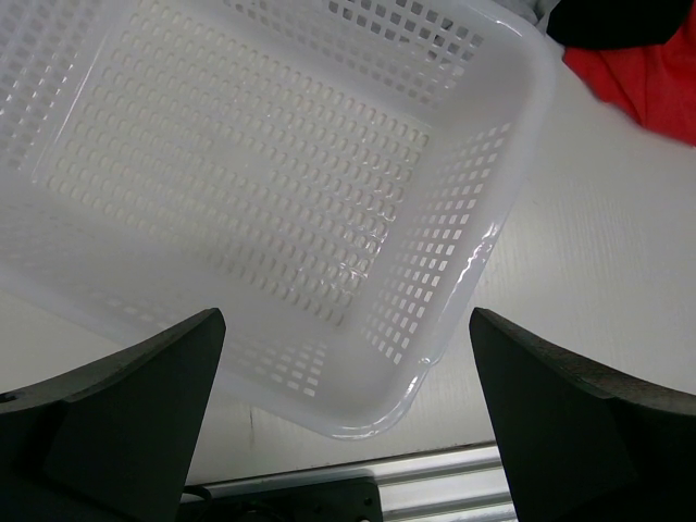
Now find how far the spot at (53, 54) is from the spot at (522, 349).
(a) 0.362 m
(b) 0.776 m
Answer:
a
between the spot at (359, 161) and the spot at (74, 426) which is further from camera
(a) the spot at (359, 161)
(b) the spot at (74, 426)
Answer:
a
I need to know which of the spot at (237, 320) and the spot at (200, 323) is farther from the camera.
(a) the spot at (200, 323)
(b) the spot at (237, 320)
Answer:
b
In this picture, how far from the camera is the spot at (139, 186)?
(a) 0.173 m
(b) 0.327 m
(c) 1.160 m
(d) 0.615 m
Answer:
b
Depth estimate for the spot at (53, 54), please.
(a) 0.581 m
(b) 0.079 m
(c) 0.154 m
(d) 0.299 m
Answer:
d
